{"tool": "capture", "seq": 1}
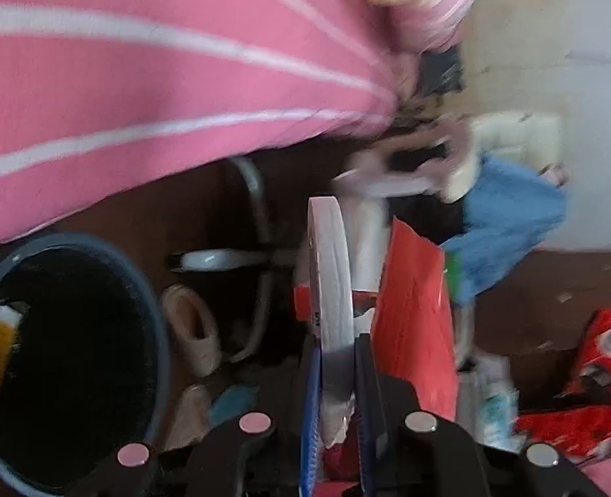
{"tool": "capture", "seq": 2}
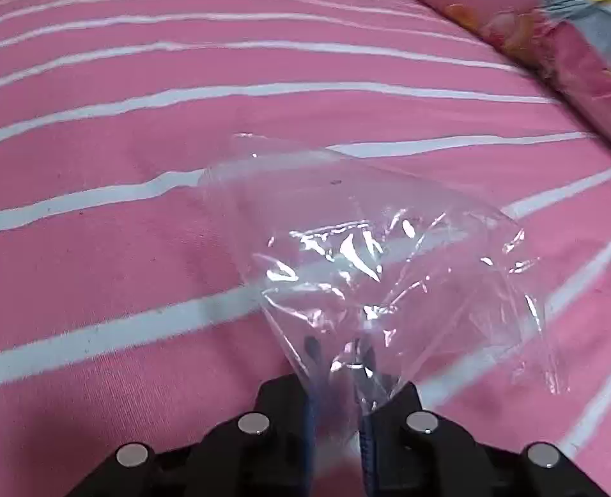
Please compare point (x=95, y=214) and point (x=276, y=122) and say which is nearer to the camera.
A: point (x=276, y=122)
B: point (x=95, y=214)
B
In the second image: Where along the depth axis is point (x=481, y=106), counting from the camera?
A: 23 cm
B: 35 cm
B
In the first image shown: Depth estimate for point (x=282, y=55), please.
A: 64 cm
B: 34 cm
B
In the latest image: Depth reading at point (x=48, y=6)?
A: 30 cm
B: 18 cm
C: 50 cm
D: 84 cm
A
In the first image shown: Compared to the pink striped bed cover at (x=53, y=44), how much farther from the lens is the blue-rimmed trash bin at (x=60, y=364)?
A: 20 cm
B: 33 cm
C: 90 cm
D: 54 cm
B
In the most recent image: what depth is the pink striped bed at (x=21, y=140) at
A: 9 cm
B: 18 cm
B
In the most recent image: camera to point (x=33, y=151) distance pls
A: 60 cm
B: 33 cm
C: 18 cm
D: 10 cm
C
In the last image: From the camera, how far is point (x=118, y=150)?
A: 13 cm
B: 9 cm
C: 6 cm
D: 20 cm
D
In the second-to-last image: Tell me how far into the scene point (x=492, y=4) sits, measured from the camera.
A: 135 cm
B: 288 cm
A
